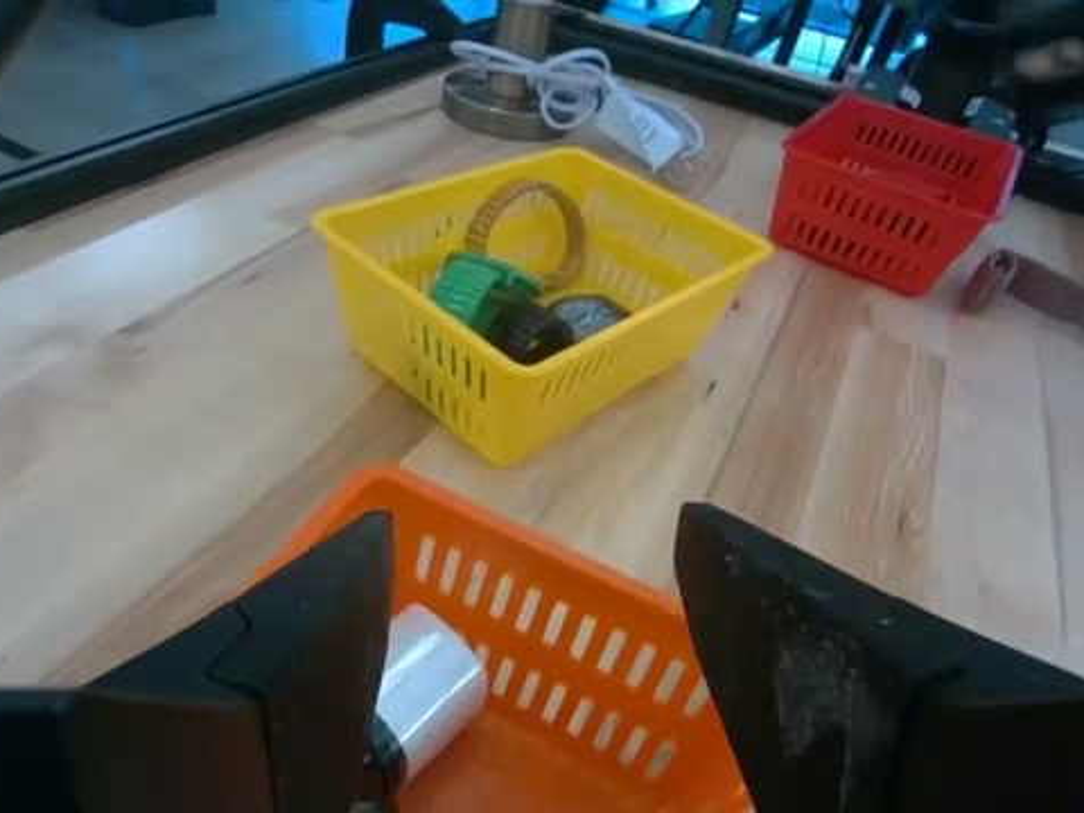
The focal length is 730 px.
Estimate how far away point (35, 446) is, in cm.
24.1
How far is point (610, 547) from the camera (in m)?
0.24
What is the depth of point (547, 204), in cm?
34.5
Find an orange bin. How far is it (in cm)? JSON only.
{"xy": [595, 737], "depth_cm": 17.6}
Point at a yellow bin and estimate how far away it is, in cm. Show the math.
Pixel: (676, 258)
Edges: (364, 354), (741, 229)
Apparent span = sqrt((741 - 364)**2 + (354 - 229)**2) = 397 px
Physical span ~ 16.3 cm
Depth = focal length * physical span / apparent span = 730 * 16.3 / 397 = 30.0 cm
